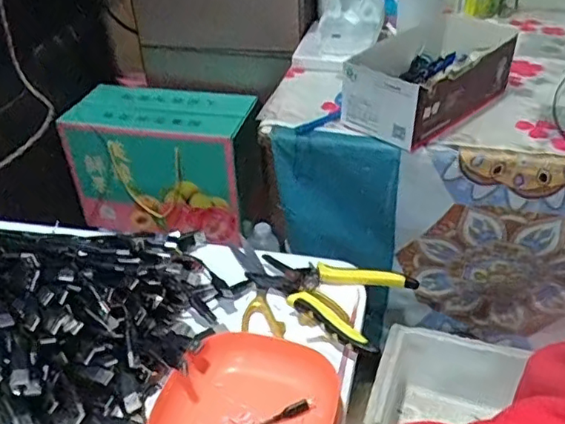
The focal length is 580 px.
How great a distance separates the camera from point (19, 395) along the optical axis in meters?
0.458

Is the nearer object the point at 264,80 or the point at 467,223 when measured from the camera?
the point at 467,223

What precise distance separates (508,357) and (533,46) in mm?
524

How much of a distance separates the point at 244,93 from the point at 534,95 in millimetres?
479

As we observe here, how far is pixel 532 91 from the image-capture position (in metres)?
0.873

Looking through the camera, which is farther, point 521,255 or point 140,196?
point 140,196

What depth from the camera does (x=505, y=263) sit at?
85.2cm

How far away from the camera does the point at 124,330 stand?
493mm

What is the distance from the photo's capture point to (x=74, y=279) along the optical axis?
49.7 cm

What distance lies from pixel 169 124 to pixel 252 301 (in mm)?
504

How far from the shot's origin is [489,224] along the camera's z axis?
810 mm

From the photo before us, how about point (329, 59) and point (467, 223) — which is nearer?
point (467, 223)

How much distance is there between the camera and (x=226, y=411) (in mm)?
480

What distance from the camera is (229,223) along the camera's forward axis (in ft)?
3.414

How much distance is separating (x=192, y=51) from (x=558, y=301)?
0.720 meters

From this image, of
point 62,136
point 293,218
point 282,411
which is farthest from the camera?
point 62,136

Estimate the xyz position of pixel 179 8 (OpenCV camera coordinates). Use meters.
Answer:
(-0.171, -0.338, 0.962)

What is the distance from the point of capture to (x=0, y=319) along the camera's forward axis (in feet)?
1.618

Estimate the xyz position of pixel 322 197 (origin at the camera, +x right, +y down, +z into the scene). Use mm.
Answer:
(60, -22, 861)

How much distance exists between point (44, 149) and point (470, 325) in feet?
2.631

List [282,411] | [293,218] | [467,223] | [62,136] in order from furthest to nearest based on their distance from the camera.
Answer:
[62,136], [293,218], [467,223], [282,411]

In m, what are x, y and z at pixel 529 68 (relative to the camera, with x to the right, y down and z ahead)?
(0.399, -0.232, 0.935)

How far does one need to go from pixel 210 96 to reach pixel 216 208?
0.199m
